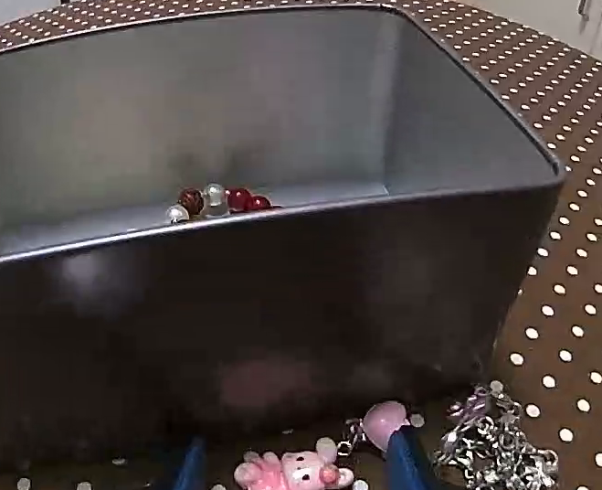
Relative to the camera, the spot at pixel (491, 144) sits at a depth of 12.1cm.
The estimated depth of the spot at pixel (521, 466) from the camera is 12.2cm.
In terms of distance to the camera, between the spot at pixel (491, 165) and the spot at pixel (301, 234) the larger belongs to the spot at pixel (491, 165).
